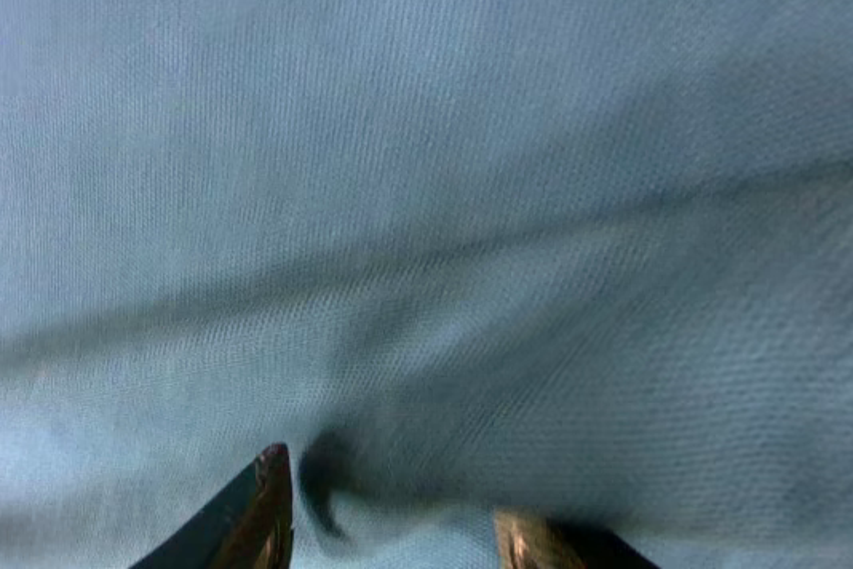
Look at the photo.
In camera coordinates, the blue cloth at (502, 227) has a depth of 8.9 cm.
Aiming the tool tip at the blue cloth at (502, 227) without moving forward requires 1.7 cm to the right and 4.2 cm up.
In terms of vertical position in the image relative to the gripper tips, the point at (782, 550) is further down.
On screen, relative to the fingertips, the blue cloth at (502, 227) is higher.
